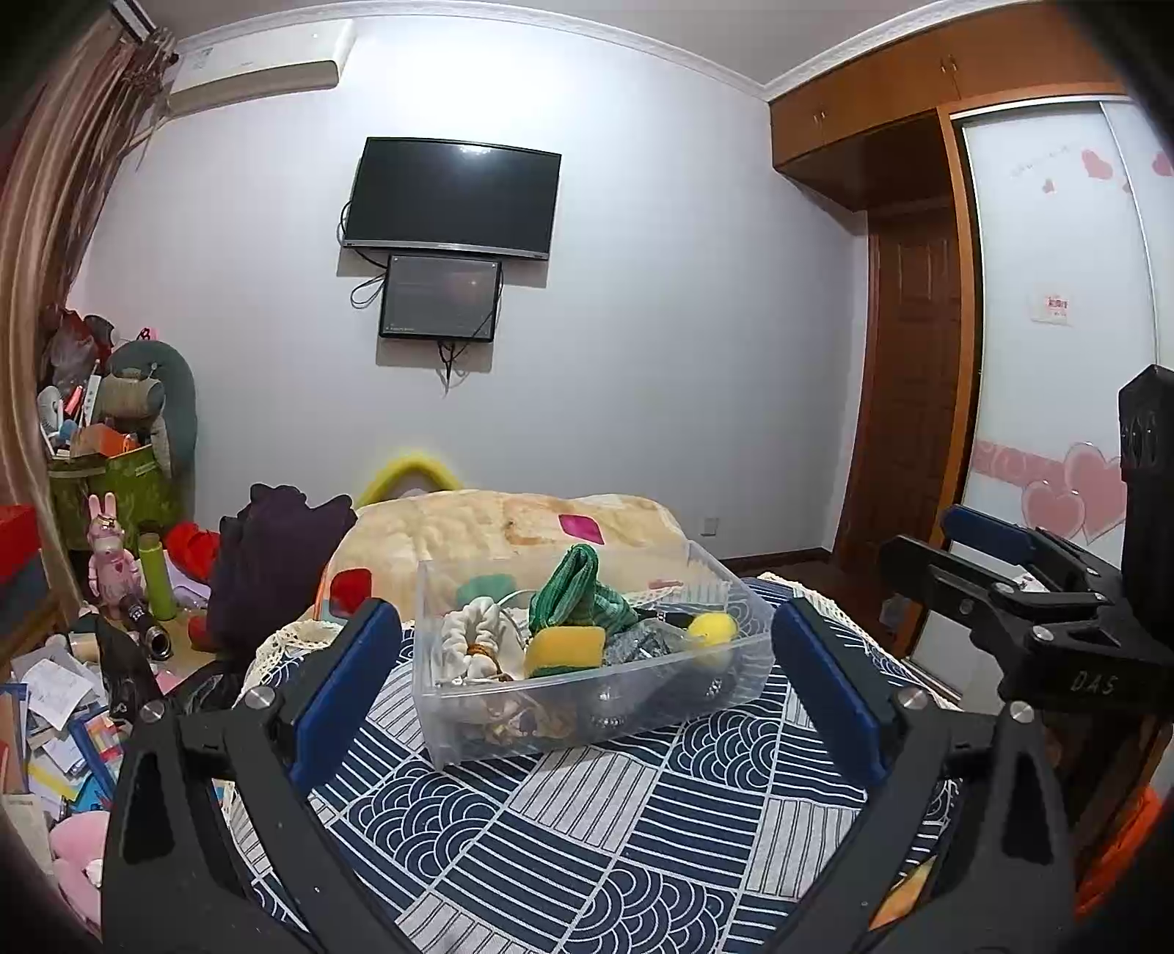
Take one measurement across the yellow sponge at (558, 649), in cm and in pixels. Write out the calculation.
Physical size ≈ 4.9 cm
Edge pixels: (525, 654), (605, 642)
Size in the image = √((605 − 525)² + (654 − 642)²) = 81 px
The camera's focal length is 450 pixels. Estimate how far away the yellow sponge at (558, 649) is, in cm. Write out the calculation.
Distance from the camera = focal length × physical size ÷ size in the image = 450 × 4.9 ÷ 81 = 27.2 cm
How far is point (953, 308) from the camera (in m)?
1.492
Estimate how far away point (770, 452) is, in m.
2.080
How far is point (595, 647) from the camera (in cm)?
26.1
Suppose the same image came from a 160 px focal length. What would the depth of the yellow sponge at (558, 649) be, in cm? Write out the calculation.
Distance from the camera = focal length × physical size ÷ size in the image = 160 × 4.9 ÷ 81 = 9.7 cm
